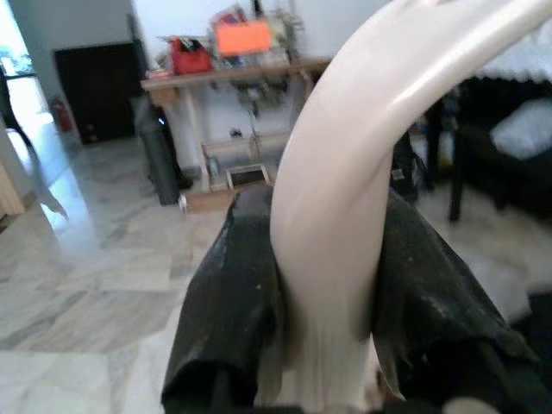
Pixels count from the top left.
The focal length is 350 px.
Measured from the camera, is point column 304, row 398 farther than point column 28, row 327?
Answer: No.
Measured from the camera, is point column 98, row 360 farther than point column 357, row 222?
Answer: Yes.
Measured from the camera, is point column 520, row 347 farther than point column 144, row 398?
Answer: No.
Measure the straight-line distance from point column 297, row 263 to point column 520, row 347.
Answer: Approx. 1.7 in.
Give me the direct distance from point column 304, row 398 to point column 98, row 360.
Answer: Approx. 46.6 in.
